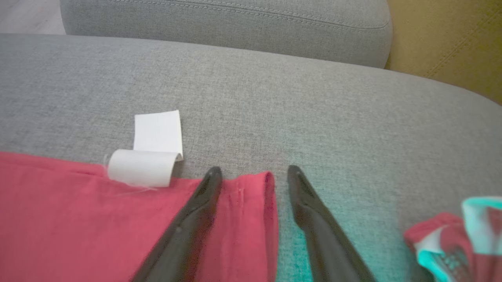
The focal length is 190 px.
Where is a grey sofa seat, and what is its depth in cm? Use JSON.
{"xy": [337, 30], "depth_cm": 27.2}
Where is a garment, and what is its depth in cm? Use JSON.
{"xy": [84, 225], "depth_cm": 7.7}
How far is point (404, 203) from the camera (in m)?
0.106
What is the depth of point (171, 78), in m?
0.138
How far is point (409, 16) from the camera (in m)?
0.298
